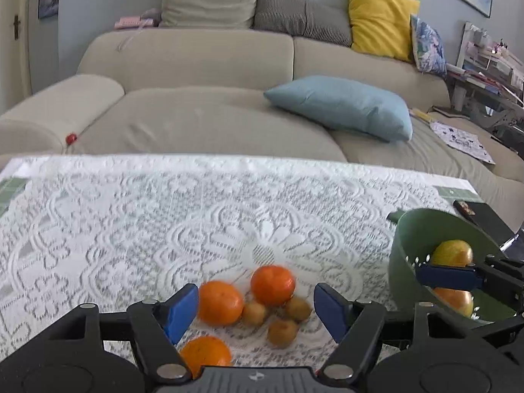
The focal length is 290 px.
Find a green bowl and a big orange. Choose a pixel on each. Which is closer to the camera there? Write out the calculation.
Green bowl: pixel (420, 229), depth ≈ 34.0 cm
Big orange: pixel (272, 283), depth ≈ 27.7 cm
Compare the depths: 27.7 < 34.0
Closer to the camera: big orange
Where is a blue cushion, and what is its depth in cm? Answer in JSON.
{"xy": [337, 103], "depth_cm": 73.9}
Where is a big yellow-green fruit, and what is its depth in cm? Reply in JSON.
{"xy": [452, 253], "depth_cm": 31.3}
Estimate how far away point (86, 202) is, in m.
0.401
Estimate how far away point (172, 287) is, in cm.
29.9
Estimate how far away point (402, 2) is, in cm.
101.5
